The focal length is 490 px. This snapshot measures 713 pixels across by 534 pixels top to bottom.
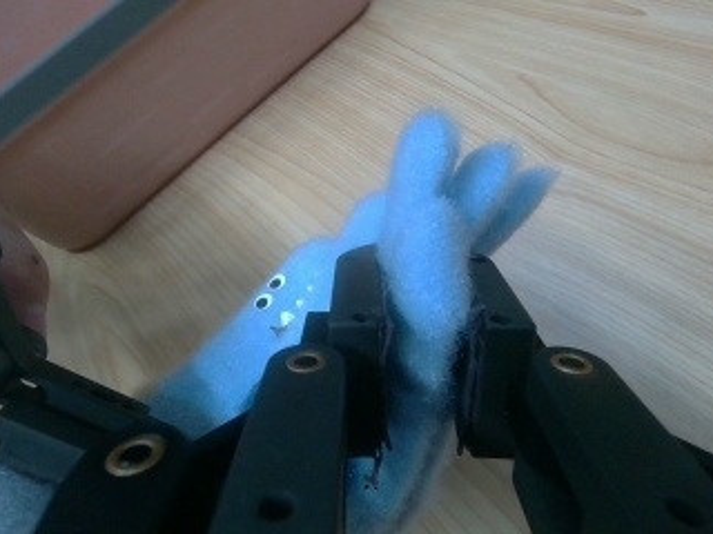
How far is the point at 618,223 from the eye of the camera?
0.574 feet

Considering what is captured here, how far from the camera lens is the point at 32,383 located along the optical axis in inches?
3.13

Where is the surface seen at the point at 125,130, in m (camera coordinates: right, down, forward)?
(-0.116, -0.069, 0.243)

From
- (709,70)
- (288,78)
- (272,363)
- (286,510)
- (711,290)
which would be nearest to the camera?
(286,510)

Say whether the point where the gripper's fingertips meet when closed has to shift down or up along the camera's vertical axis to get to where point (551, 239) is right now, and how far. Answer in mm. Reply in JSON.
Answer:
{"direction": "up", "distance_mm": 19}

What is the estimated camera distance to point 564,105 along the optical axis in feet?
0.690

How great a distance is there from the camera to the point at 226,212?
24.9cm

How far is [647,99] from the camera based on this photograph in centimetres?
19.8

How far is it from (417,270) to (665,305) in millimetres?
113

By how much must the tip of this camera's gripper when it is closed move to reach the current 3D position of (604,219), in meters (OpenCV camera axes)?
(0.082, -0.026, 0.065)

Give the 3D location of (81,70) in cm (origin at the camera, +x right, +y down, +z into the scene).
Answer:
(-12.1, -8.7, 21.2)

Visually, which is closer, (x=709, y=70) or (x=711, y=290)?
(x=711, y=290)

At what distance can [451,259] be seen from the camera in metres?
0.088

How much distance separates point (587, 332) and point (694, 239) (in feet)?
0.164

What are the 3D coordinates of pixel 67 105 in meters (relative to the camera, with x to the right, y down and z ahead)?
(-0.131, -0.073, 0.219)

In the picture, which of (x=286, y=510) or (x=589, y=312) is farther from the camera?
(x=589, y=312)

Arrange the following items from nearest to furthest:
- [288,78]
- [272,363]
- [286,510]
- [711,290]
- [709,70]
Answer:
[286,510]
[272,363]
[711,290]
[709,70]
[288,78]

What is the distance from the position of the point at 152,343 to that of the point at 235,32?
16.3cm

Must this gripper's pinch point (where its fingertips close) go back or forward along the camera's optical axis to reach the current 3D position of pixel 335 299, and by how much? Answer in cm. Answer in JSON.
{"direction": "back", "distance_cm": 2.9}

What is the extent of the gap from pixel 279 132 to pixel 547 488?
0.239 m

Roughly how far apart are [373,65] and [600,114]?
12.5 centimetres

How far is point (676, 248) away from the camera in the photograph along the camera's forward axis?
0.163 m

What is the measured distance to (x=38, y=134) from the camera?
0.713 ft

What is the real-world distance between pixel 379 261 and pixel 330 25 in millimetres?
239

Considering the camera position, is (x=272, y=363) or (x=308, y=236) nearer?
(x=272, y=363)

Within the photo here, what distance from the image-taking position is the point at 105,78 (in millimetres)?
222

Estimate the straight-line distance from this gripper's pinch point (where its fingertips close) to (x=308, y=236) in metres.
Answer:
0.116
